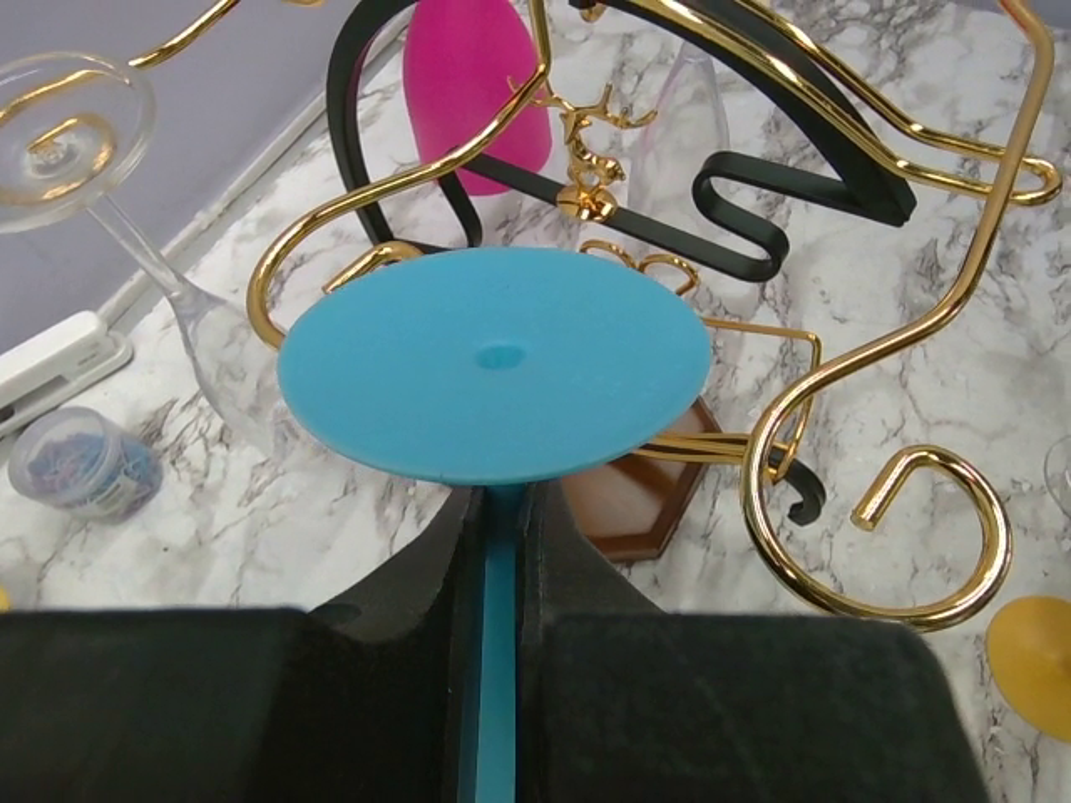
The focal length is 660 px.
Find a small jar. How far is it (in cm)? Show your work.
Pixel: (76, 464)
Edge pixels: (68, 512), (106, 418)
Apparent size = √((106 - 68)² + (512 - 418)²) = 101 px
Real size ≈ 5.7 cm
Depth = focal length × real size / apparent size = 660 × 5.7 / 101 = 37.2 cm
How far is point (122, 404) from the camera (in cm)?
45.3
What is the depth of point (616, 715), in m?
0.030
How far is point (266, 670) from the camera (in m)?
0.032
